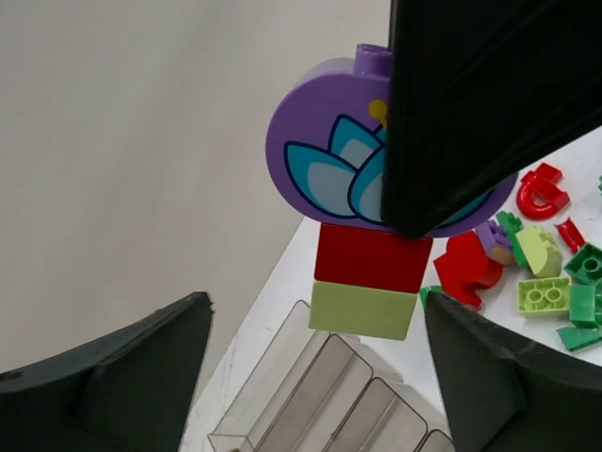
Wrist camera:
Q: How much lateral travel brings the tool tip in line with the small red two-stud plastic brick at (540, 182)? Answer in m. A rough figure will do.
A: 0.22 m right.
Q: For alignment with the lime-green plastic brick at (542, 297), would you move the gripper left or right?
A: Right.
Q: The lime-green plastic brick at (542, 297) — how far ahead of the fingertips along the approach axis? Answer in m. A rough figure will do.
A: 0.12 m.
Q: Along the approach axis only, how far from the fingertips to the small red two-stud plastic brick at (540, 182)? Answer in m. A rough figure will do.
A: 0.24 m.
